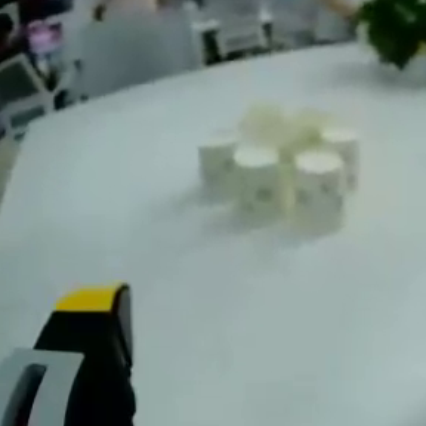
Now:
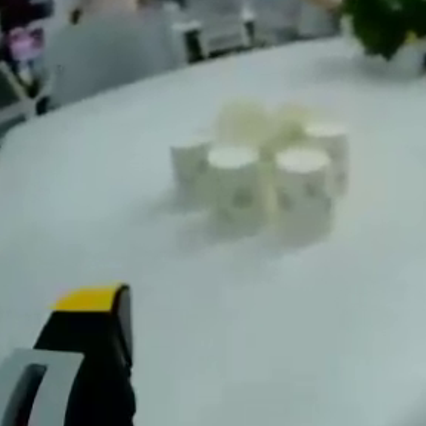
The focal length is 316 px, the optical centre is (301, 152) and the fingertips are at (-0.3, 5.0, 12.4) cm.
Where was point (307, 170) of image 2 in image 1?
[323, 171]
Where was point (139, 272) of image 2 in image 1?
[157, 266]
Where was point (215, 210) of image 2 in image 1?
[238, 203]
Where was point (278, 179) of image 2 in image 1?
[297, 180]
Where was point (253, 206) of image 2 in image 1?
[273, 201]
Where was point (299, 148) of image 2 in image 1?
[316, 151]
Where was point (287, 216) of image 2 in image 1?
[303, 210]
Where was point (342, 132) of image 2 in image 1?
[355, 137]
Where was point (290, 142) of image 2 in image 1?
[308, 146]
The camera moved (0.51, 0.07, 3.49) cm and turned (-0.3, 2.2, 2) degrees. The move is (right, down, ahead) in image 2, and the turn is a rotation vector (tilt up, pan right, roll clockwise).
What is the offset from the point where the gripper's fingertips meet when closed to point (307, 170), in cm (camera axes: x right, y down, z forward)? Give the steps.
Same point in image 1: (323, 171)
Lens distortion: small
Without the rotation = (323, 171) rotated by (0.3, -2.2, -2) degrees = (311, 169)
Disparity in x = 311 - 307 = 4 px, too small to triangulate
Depth by eye: about 28.5 cm
Right of the camera = (x - centre x) * depth / focal length = (307 - 301) * 28.5 / 316 = 0.5 cm
Down from the camera = (y - centre y) * depth / focal length = (170 - 152) * 28.5 / 316 = 1.6 cm
Offset = (right, down, depth) - fingertips = (0.5, 1.6, 28.5) - (-0.3, 5.0, 12.4) = (0.8, -3.4, 16.1) cm
Would the fingertips close on that exact spot? no
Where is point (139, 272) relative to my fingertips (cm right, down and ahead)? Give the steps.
Same point in image 1: (157, 266)
Lens distortion: too large to triangulate
Depth by eye: about 27.7 cm
Right of the camera: about -16.7 cm
Down from the camera: about 12.4 cm
Offset = (right, down, depth) - fingertips = (-16.7, 12.4, 27.7) - (-0.3, 5.0, 12.4) = (-16.4, 7.4, 15.3) cm
Would the fingertips close on that exact spot? no
